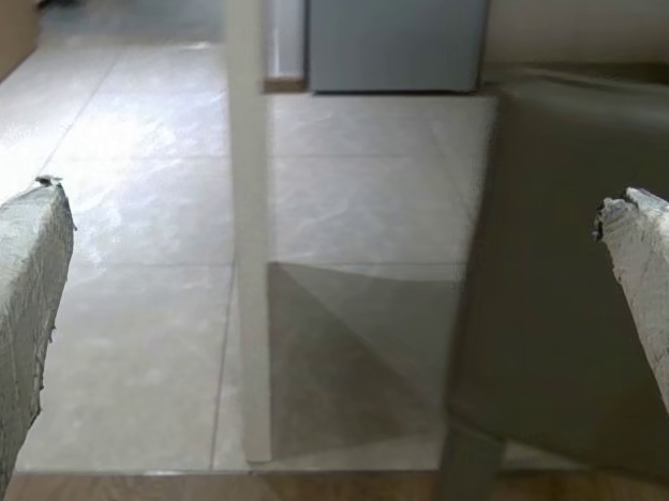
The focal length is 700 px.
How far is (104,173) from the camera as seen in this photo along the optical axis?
1.95m

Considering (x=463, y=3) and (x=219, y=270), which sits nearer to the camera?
(x=219, y=270)

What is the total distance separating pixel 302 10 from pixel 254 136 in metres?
1.75

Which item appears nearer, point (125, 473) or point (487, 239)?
point (487, 239)

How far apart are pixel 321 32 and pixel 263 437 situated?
1686 millimetres

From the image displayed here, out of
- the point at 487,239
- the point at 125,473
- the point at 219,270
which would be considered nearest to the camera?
the point at 487,239

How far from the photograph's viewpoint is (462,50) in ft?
8.17

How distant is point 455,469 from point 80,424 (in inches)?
32.86

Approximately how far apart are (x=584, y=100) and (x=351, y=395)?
96.7 cm

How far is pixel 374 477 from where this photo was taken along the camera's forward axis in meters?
1.11

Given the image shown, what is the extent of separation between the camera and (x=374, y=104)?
2425 millimetres

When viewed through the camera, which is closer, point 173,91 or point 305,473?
point 305,473

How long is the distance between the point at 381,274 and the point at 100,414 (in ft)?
2.24

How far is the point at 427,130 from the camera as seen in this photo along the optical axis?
7.412ft

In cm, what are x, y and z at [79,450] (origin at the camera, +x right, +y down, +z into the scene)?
(-42.3, 33.1, 112.8)

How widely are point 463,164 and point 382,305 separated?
2.391ft

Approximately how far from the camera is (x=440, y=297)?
1518mm

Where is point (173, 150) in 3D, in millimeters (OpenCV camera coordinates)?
(-494, -305, 2097)

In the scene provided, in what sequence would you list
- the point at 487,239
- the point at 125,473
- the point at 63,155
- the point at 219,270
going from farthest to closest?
the point at 63,155
the point at 219,270
the point at 125,473
the point at 487,239

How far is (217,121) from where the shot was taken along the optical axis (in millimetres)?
2275

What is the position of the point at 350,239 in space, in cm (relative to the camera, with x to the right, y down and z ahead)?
(3.3, -2.7, 169.9)

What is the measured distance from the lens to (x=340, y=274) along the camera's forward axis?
1.58 m

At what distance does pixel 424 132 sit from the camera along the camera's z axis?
2.24m
